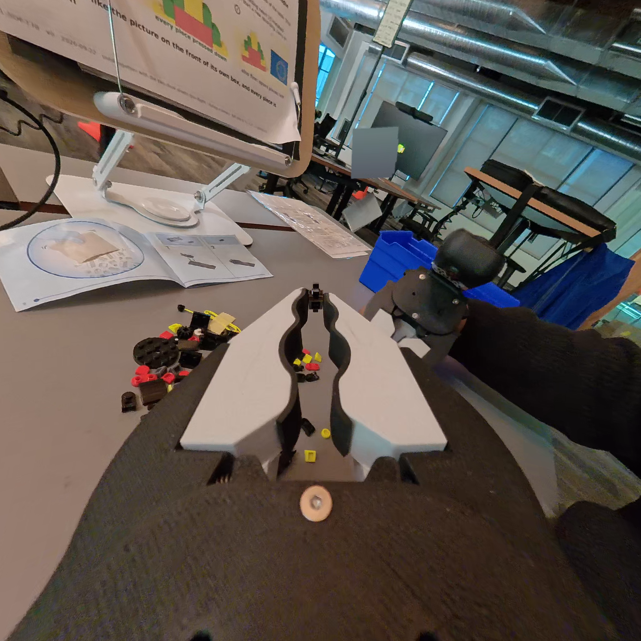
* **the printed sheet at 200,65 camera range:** 25.7 cm.
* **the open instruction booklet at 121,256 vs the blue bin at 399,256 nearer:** The open instruction booklet.
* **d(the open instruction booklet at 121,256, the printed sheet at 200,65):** 19.8 cm.
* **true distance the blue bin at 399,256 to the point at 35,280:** 45.3 cm.
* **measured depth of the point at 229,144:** 28.9 cm.
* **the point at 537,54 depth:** 367.9 cm.
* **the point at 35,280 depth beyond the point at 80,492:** 7.4 cm.
